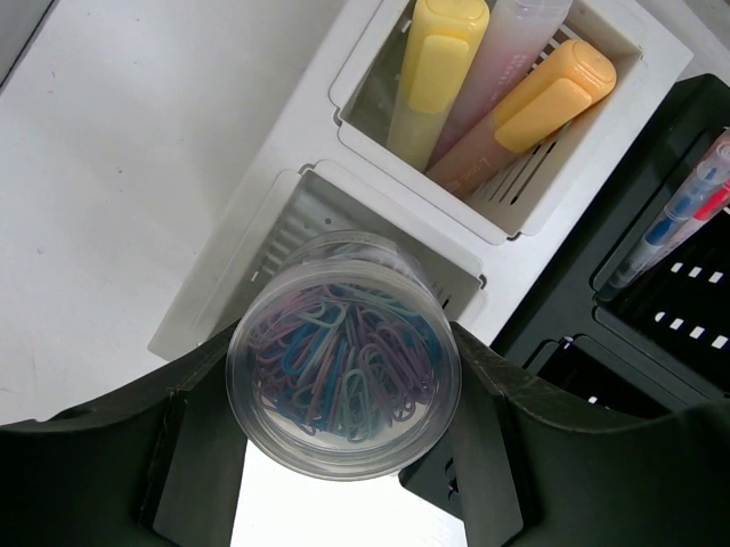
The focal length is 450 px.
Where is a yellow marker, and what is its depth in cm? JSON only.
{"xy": [447, 29], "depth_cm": 13.8}
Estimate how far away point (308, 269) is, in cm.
11.3
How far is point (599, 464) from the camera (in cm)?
4.9
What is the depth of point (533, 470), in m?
0.07
